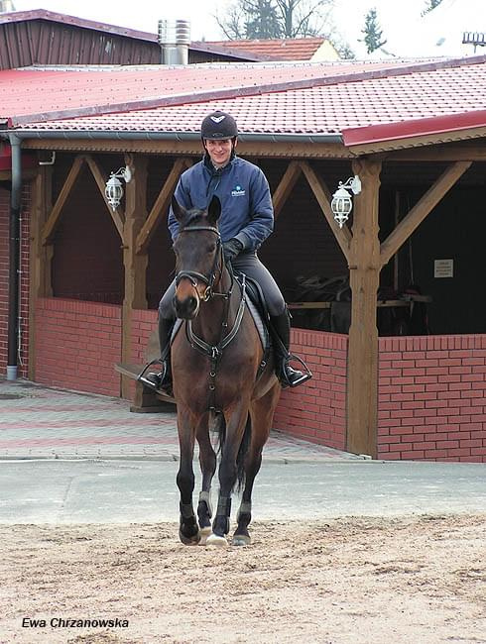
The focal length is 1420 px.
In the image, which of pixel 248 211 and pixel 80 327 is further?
pixel 80 327

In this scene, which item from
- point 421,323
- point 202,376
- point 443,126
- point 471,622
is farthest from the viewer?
point 421,323

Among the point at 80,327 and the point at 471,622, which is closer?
the point at 471,622

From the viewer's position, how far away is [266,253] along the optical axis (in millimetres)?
18844

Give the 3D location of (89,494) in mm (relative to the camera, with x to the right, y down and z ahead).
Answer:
(-1182, 1335, 10984)

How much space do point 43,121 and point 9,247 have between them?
200cm

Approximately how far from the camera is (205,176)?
349 inches

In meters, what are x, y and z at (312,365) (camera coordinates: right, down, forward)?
(0.67, 0.41, 13.61)

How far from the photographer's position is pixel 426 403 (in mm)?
13148

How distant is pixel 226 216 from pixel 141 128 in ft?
20.3

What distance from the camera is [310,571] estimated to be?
7859 mm

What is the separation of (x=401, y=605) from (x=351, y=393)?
6.01m

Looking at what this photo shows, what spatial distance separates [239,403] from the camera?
28.5 ft

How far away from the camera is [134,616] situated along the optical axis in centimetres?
685

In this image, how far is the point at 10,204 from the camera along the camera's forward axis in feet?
58.1

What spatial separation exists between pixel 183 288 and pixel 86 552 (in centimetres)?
184

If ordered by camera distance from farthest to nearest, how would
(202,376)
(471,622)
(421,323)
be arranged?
(421,323) → (202,376) → (471,622)

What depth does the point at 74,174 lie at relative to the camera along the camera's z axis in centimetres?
1656

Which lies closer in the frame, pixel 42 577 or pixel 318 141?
pixel 42 577

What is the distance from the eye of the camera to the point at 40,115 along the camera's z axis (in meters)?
16.8

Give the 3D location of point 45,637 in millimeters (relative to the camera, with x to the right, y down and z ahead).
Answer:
(-908, 1449, 6535)

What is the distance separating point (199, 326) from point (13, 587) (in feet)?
6.22

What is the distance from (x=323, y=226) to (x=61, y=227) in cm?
362
